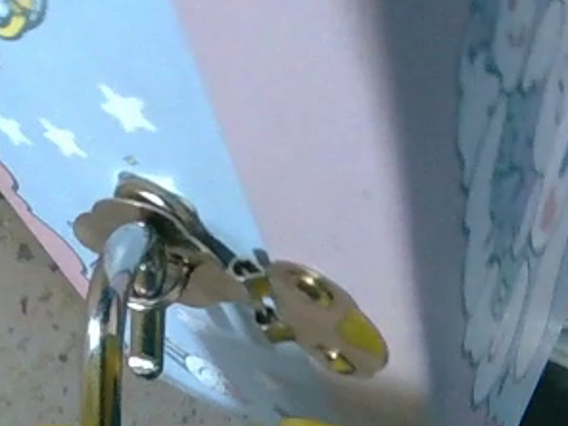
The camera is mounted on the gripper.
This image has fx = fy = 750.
which nearer the spot at x=181, y=240 or the spot at x=45, y=263: the spot at x=181, y=240
the spot at x=94, y=361 camera depth: 70 mm
nearer the camera, the spot at x=94, y=419 or the spot at x=64, y=288: the spot at x=94, y=419
